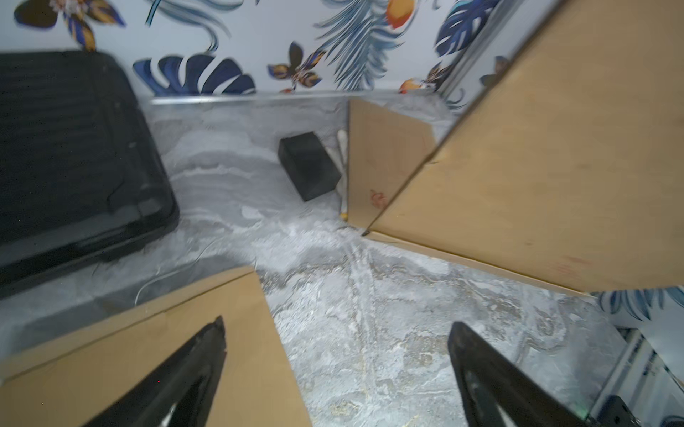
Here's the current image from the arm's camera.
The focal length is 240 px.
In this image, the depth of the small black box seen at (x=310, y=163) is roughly 42.2cm.
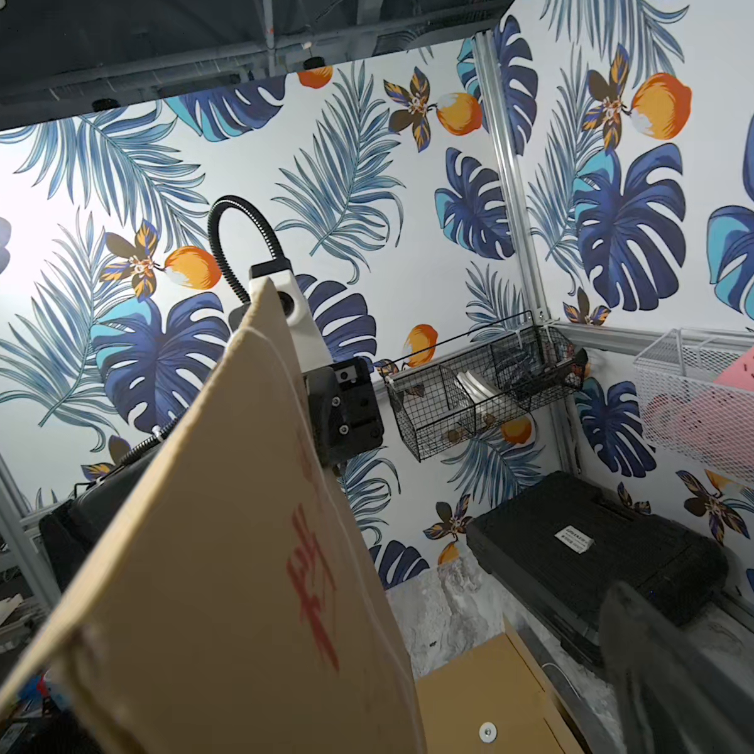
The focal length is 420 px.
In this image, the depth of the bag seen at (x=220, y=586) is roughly 8.1cm.
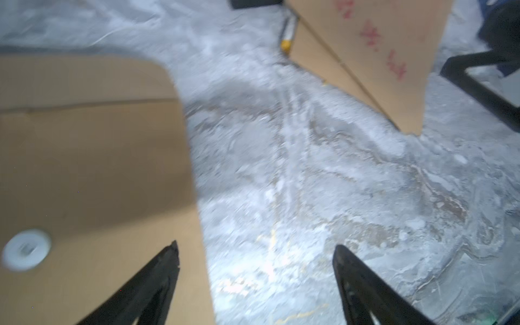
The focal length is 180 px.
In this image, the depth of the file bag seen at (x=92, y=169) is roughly 14.5cm.
